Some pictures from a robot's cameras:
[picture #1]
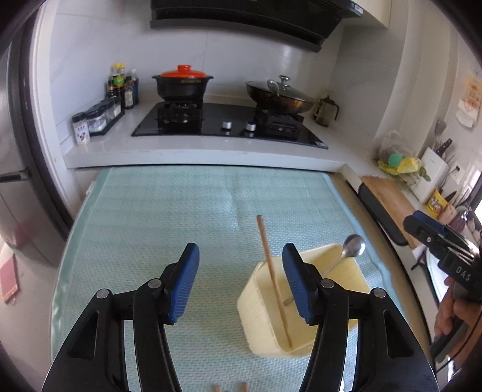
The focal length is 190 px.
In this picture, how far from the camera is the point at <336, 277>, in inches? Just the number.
9.5
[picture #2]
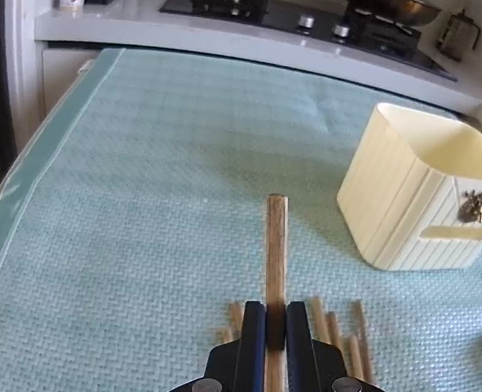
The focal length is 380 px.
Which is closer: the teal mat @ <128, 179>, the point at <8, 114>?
teal mat @ <128, 179>
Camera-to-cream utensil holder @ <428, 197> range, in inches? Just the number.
11.6
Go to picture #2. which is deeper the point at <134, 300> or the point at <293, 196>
point at <293, 196>
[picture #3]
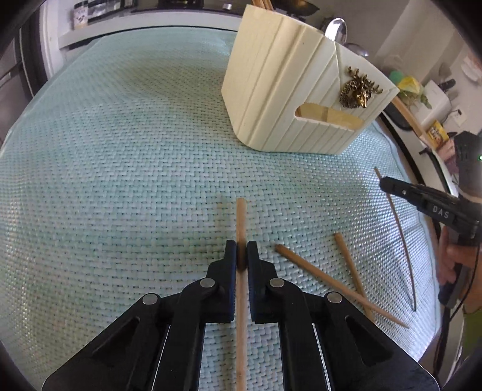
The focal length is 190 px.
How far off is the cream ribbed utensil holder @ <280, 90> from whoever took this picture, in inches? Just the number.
4.6
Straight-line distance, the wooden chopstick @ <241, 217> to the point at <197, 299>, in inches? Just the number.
3.1
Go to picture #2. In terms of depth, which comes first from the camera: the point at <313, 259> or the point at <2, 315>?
point at <2, 315>
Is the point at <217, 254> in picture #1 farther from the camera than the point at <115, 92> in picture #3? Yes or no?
yes
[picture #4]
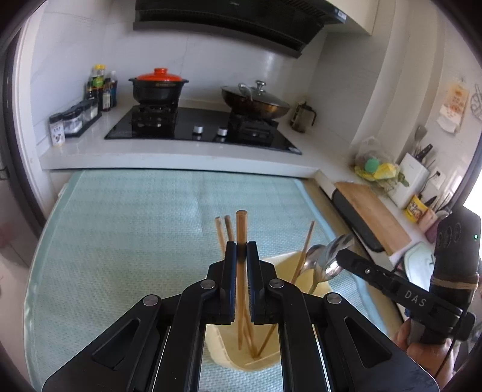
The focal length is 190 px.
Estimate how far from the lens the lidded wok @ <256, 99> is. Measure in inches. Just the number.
23.9
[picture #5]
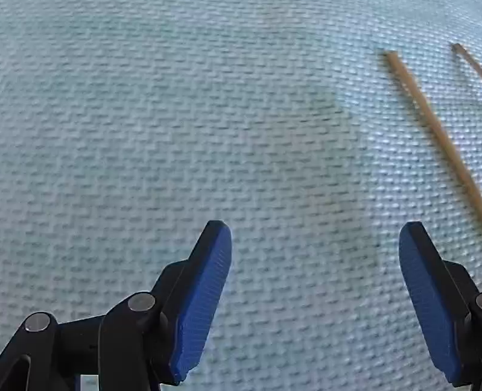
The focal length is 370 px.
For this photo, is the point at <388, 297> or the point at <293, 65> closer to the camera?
point at <388, 297>
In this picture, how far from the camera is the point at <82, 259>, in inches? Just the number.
5.9
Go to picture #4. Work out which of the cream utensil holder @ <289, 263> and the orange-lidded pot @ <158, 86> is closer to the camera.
cream utensil holder
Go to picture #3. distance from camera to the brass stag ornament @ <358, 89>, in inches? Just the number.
4.3
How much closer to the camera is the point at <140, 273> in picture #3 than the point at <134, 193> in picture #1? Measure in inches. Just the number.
12.5
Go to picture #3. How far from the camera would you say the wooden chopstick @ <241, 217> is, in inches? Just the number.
5.4
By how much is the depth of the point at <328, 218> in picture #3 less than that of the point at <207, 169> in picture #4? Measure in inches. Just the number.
15.4
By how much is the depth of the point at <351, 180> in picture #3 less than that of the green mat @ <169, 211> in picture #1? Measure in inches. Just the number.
8.0
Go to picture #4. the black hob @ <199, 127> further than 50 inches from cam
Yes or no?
no
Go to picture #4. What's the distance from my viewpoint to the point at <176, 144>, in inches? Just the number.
21.2
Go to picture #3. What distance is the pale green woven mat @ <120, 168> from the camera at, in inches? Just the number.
5.1
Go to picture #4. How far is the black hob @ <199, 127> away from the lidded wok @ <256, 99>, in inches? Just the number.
9.1
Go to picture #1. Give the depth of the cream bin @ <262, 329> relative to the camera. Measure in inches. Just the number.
6.9
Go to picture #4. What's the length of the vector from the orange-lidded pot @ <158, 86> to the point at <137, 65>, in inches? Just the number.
15.5
